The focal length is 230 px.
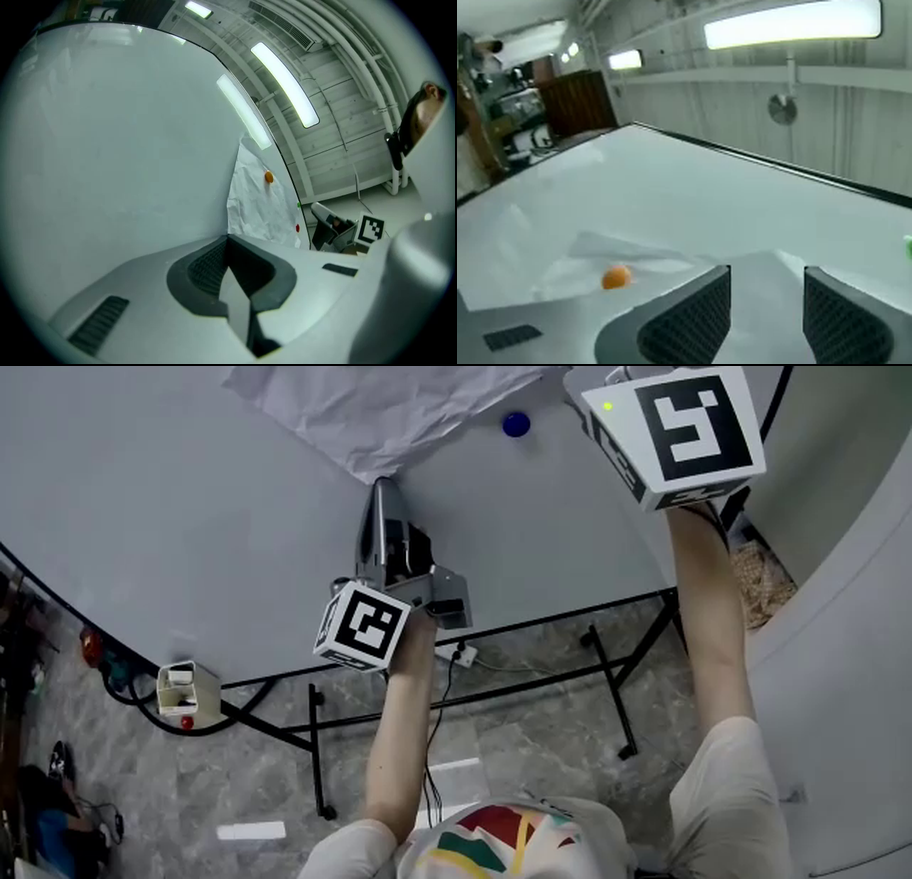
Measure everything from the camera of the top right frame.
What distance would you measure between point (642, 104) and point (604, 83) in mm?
1515

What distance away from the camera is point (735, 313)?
0.163 meters

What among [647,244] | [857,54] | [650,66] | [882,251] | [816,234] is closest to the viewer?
[882,251]

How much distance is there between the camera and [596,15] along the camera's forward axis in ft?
10.257

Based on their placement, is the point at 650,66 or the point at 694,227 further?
the point at 650,66

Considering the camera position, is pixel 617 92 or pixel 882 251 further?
pixel 617 92

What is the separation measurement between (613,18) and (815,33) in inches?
136.69

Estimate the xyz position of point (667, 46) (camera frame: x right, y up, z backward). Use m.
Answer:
(-0.278, 1.509, -2.396)

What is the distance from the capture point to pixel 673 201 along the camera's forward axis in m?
0.321

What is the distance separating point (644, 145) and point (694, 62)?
195.8 cm

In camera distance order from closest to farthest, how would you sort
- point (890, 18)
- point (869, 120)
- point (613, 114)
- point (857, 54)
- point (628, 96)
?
point (890, 18), point (857, 54), point (869, 120), point (628, 96), point (613, 114)

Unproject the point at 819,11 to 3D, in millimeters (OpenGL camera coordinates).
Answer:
(602, 842, -769)

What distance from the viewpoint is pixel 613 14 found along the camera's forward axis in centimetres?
311.9

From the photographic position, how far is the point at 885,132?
0.992 metres

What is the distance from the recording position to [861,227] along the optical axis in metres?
0.181

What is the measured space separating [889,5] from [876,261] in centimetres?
141.5

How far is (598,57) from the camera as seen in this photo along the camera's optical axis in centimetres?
396.0

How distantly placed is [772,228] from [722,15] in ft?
6.422

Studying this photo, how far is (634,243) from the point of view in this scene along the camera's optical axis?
26.9 cm

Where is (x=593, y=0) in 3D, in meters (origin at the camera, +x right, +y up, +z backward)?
(-1.546, 2.537, -2.843)

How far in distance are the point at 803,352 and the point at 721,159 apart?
31.5cm

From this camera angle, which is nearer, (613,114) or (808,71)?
(808,71)

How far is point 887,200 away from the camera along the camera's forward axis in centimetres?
19.3
